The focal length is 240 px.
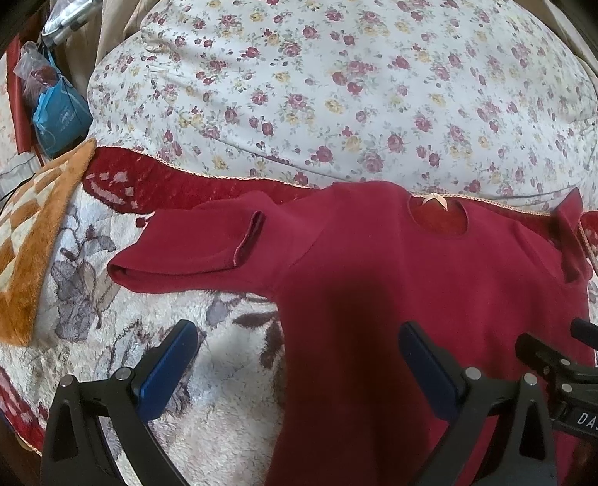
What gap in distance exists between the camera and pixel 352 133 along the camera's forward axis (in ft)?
1.056

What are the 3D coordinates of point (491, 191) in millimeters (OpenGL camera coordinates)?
(336, 94, -306)

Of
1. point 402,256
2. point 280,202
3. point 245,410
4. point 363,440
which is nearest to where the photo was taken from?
point 363,440

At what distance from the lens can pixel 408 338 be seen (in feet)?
0.311

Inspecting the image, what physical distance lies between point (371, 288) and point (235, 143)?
31.0cm

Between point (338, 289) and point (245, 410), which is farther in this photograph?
point (338, 289)

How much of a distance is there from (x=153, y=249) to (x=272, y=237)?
0.438 ft

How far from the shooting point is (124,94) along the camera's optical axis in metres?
0.353

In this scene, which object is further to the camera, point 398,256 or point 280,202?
point 280,202

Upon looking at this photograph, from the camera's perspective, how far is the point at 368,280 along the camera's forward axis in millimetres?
173

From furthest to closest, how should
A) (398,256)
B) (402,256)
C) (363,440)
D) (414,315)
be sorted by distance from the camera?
(402,256)
(398,256)
(414,315)
(363,440)

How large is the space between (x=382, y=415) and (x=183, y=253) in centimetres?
21.0

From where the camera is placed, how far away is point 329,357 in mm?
137

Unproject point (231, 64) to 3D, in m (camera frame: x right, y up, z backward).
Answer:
(-0.121, 0.325, -0.329)

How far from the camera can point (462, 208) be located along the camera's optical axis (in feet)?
0.919

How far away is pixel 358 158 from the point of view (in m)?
0.333

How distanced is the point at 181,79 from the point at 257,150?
23.8cm

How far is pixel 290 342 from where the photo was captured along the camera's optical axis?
148 millimetres

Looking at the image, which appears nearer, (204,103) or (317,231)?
(317,231)

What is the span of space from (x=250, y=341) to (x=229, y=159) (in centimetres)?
30.5

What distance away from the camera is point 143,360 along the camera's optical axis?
68mm

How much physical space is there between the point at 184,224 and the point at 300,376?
0.668 feet

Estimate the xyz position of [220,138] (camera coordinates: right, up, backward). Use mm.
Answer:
(-130, 174, -351)
